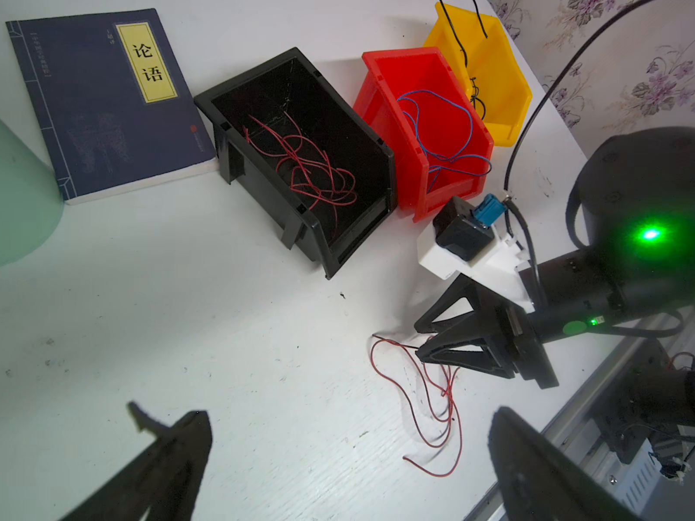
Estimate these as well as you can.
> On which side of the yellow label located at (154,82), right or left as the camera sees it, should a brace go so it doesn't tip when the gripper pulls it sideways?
right
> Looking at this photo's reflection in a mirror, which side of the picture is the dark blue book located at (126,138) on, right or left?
right
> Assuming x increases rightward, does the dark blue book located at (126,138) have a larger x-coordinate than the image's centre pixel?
no
